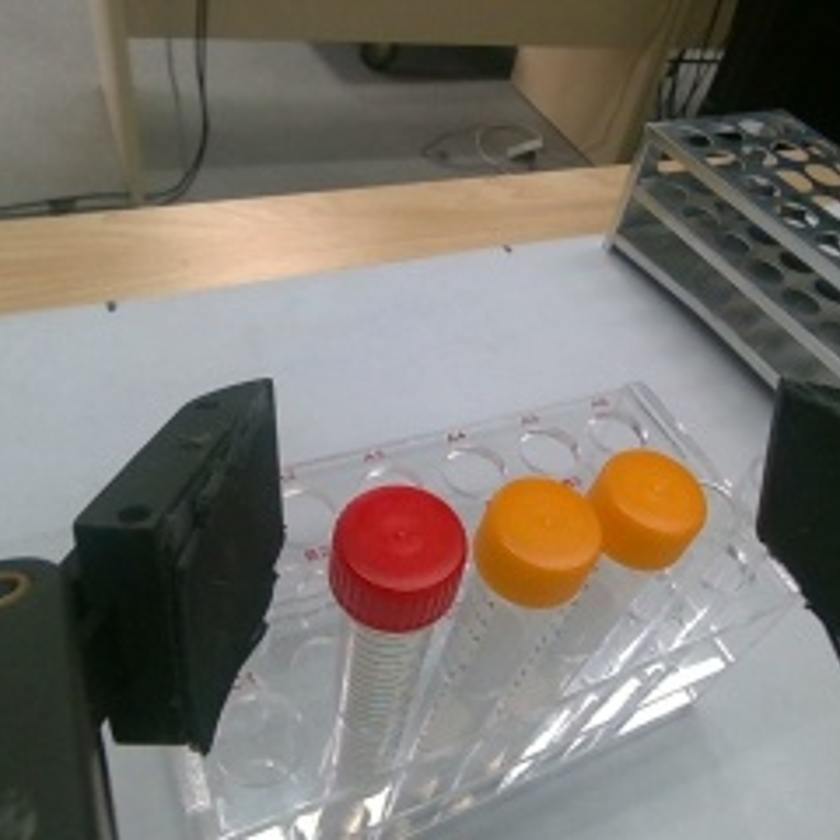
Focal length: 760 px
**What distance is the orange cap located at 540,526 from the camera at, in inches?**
5.1 inches.

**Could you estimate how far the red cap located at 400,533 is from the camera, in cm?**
11.5 centimetres.

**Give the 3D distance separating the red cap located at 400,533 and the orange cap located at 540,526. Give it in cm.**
2.6 centimetres.

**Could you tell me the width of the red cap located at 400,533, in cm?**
1.9 centimetres.

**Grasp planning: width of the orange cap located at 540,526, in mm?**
20 millimetres.

